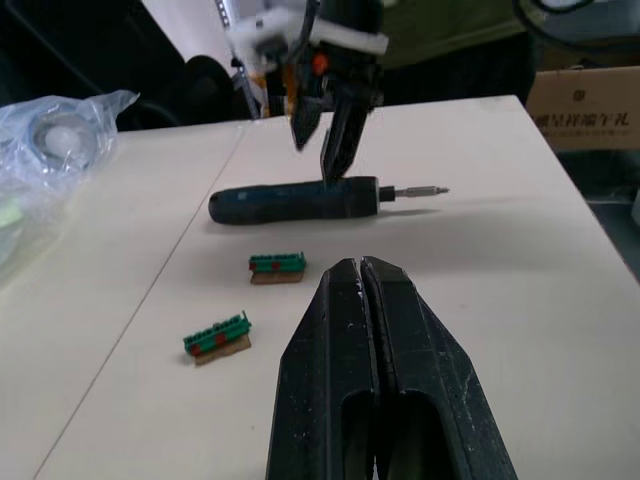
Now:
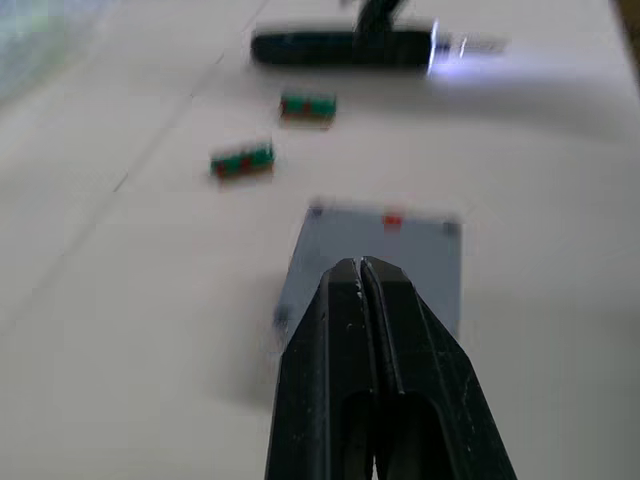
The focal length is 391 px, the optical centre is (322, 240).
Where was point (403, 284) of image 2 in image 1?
on the gripper
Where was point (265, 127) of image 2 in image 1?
[236, 298]
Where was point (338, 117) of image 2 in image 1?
[306, 276]
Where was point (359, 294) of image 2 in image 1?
on the gripper
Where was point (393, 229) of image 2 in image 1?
hidden
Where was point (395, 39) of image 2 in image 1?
[346, 192]
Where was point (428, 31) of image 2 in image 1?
[375, 179]
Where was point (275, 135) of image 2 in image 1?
[247, 305]
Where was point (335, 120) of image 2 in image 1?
[304, 280]
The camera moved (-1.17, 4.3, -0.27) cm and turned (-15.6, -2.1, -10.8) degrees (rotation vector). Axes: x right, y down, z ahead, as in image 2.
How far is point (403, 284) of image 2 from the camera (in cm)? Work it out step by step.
Same point in image 1: it moves with the camera, so can't triangulate
Depth ≈ 7.2 cm
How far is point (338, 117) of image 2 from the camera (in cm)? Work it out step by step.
Same point in image 1: (306, 276)
Lens distortion: small
Corrected for the turn = (306, 276) rotated by (15.6, 2.1, 10.8) degrees = (324, 167)
Shift in y = 167 - 117 = 50 px
Pixels from centre = 167 - 240 = -73 px
Depth = (focal length · move down - pixels from centre · move ahead) / shift = (391 · 4.3 - (-73) · (-0.27)) / 50 = (1681.3 - 19.71) / 50 = 1661.59 / 50 = 33.2 cm
